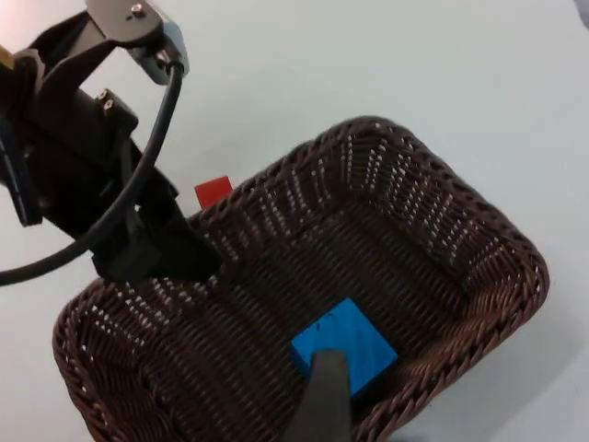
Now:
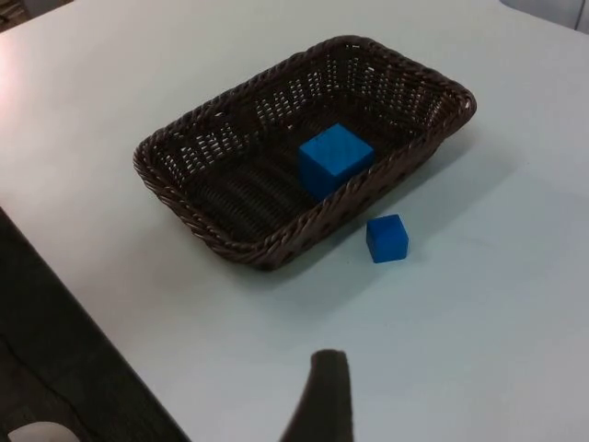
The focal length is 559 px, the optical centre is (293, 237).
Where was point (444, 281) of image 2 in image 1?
out of view
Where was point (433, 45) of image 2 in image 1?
[485, 95]
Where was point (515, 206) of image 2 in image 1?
[579, 415]
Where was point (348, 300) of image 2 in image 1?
out of view
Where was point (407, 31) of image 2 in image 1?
[451, 65]
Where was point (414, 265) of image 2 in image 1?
out of view
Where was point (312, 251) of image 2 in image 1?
out of view
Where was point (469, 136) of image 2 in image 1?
hidden
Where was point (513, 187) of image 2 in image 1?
[577, 378]
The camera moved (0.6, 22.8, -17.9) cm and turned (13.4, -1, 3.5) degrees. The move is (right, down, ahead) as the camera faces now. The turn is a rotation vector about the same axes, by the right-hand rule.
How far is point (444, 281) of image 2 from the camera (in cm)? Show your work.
Same point in image 1: out of view, so can't triangulate
Depth ≈ 48.1 cm
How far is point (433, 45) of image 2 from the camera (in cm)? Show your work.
Same point in image 1: (485, 95)
Lens distortion: small
Corrected for the turn = (485, 95) rotated by (-13.4, 1, -3.5) degrees = (485, 217)
Parallax in y = 217 − 45 = 172 px
Pixels from centre = 217 − 237 = -20 px
Depth = (focal length × move down − pixels from centre × move ahead) / parallax = (559 × 22.8 − (-20) × (-17.9)) / 172 = (12745.2 − 358) / 172 = 12387.2 / 172 = 72.0 cm
